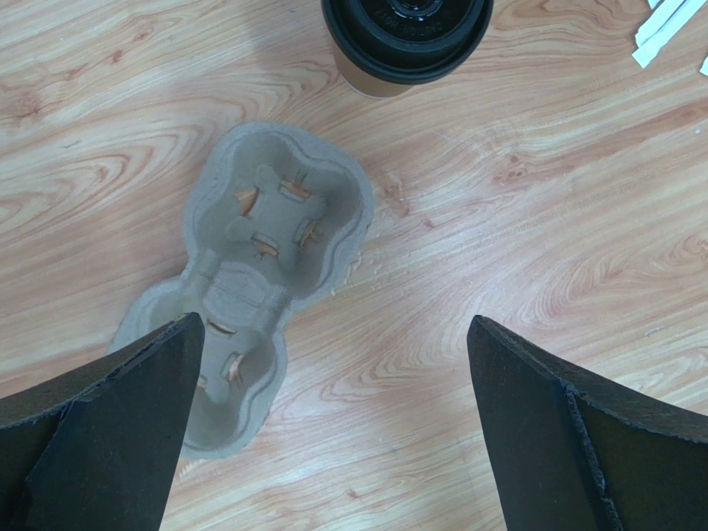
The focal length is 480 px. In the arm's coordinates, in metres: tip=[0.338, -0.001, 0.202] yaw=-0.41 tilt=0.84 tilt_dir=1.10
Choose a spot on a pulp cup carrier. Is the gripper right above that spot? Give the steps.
Pulp cup carrier: pixel (263, 265)
Spot straight below the gripper: (321, 292)
Gap right in the picture ≈ -0.036 m
Gap up in the picture ≈ 0.016 m
Picture right, in the arm's axes = (cos(yaw), sin(yaw)) = (cos(-0.41), sin(-0.41)) = (0.917, -0.399)
Picture up, in the arm's axes = (-sin(yaw), cos(yaw)) = (0.399, 0.917)
Move = gap right · picture right + gap up · picture up = -0.036 · (0.917, -0.399) + 0.016 · (0.399, 0.917) = (-0.027, 0.029) m
Target = tip + move = (0.338, -0.001) + (-0.027, 0.029) = (0.311, 0.028) m
Length of the move = √((-0.027)² + 0.029²) = 0.040 m
Lined up (within 0.02 m)? 0.040 ≥ 0.02, so no
